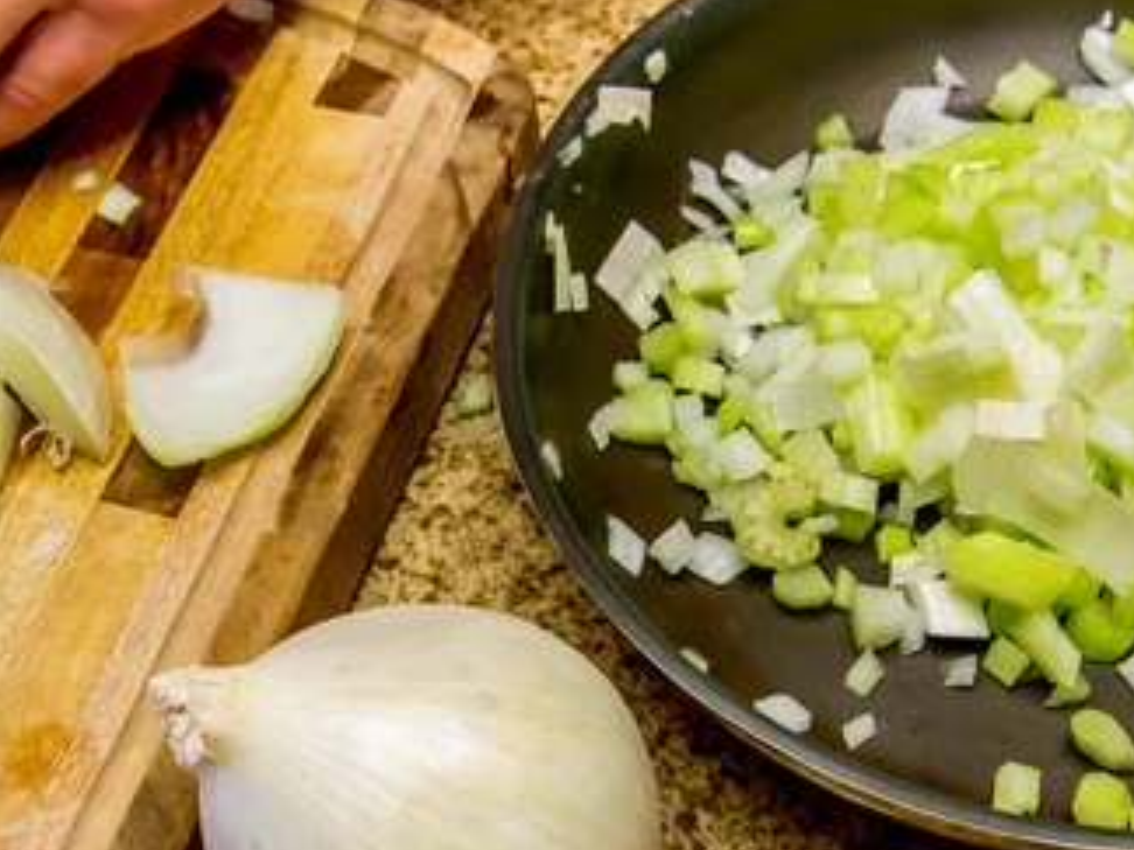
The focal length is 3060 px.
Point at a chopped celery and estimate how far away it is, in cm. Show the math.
Pixel: (1009, 571)
Edge pixels: (943, 557), (1069, 582)
Span in pixels = sqrt((1069 - 943)**2 + (582 - 557)**2) = 128 px
Actual span ~ 2.4 cm
Depth = focal length * actual span / span in pixels = 3060 * 2.4 / 128 = 57.4 cm
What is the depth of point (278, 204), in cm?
64.8
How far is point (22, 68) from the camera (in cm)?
64.4
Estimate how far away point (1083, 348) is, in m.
0.581
